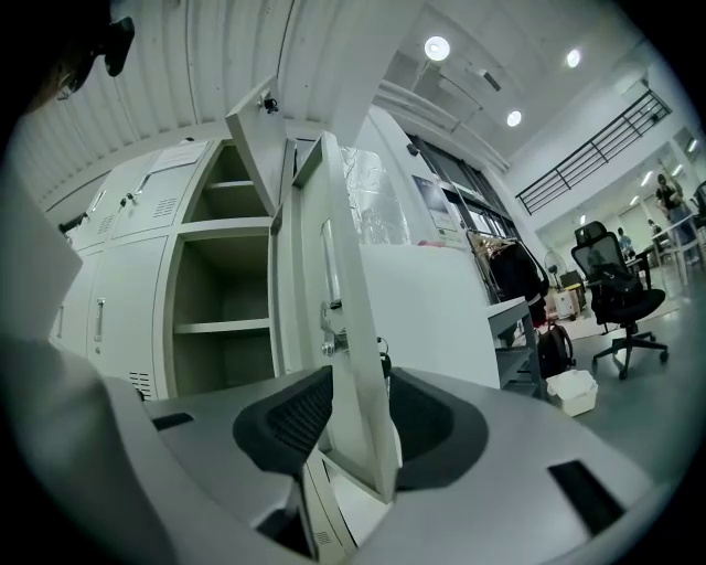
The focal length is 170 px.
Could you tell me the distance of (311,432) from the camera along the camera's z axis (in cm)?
7.6

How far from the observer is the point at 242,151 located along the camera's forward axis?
0.207 m

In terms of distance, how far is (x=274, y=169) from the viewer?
0.361 metres

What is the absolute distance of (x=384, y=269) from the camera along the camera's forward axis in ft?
1.208

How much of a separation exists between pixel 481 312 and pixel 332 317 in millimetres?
518

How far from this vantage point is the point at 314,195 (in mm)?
218

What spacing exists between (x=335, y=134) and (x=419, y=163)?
1202 millimetres

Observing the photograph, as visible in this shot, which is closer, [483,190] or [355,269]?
[355,269]

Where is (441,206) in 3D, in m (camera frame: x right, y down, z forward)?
(0.909, -0.806, 1.545)

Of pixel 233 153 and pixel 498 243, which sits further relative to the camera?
pixel 498 243

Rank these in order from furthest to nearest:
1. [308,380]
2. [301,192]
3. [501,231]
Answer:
[501,231] > [301,192] > [308,380]

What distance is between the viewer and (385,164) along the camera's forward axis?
1499 mm

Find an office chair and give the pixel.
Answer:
(617, 301)

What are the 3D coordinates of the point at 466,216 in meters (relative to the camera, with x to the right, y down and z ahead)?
(1.932, -1.163, 2.475)

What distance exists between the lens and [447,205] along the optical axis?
160.1cm

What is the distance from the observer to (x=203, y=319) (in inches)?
16.11

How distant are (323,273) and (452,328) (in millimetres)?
372

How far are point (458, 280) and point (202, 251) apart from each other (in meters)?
0.750
